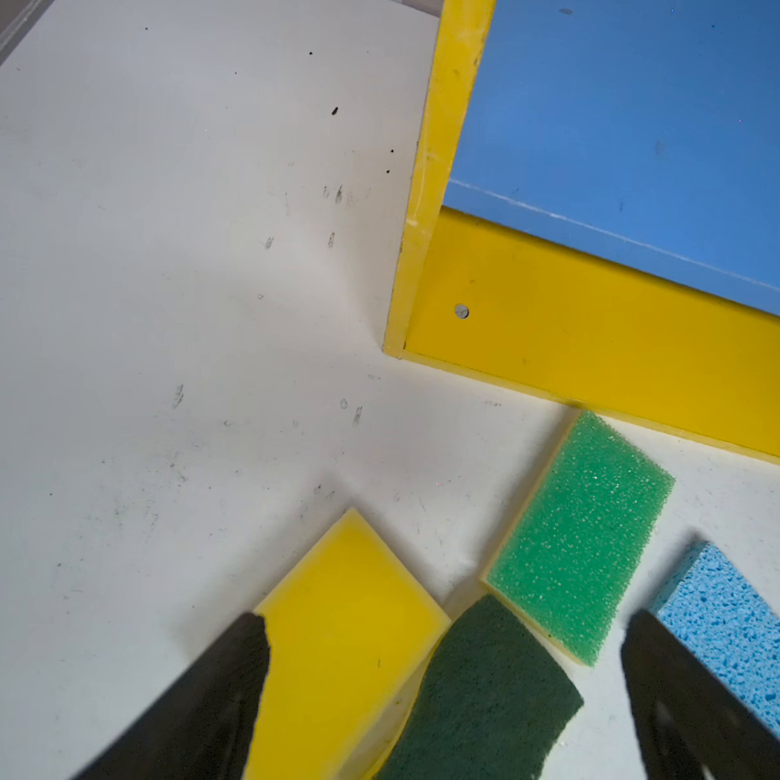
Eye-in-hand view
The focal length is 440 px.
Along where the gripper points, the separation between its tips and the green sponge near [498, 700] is 59 mm.
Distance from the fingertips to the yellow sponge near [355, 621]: 123 mm.
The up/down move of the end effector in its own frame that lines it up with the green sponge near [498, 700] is 129 mm down.
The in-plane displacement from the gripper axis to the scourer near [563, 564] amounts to 68 mm right and 101 mm down.
